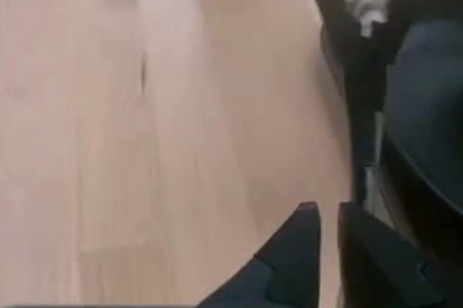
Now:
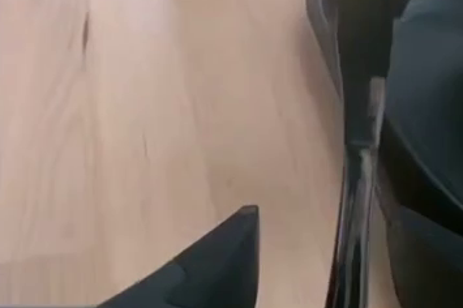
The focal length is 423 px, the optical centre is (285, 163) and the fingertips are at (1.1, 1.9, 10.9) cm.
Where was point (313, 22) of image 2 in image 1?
[327, 60]
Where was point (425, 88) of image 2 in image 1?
[424, 109]
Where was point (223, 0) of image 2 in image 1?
[251, 40]
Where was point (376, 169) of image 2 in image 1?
[380, 181]
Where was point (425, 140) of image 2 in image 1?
[426, 154]
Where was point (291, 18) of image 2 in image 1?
[308, 53]
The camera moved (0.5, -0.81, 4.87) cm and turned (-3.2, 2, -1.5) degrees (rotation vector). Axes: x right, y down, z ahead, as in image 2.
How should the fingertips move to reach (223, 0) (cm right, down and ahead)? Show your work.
In image 1: (251, 40)
Lens distortion: small
Corrected for the turn = (251, 40) rotated by (3.2, -2, 1.5) degrees = (239, 12)
Shift in x = 239 − 223 = 16 px
Pixels from centre = 239 − 285 = -46 px
Depth = (focal length × move right − pixels from centre × move ahead) / shift = (423 × 0.5 − (-46) × 4.87) / 16 = (211.5 − (-224.02)) / 16 = 435.52 / 16 = 27.2 cm
Right of the camera = (x − centre x) × depth / focal length = (223 − 285) × 27.2 / 423 = -4.0 cm
Down from the camera = (y − centre y) × depth / focal length = (0 − 163) × 27.2 / 423 = -10.5 cm
From the fingertips = (right, down, depth) − fingertips = (-4.0, -10.5, 27.2) − (1.1, 1.9, 10.9) = (-5.1, -12.4, 16.3) cm
Between the fingers? no
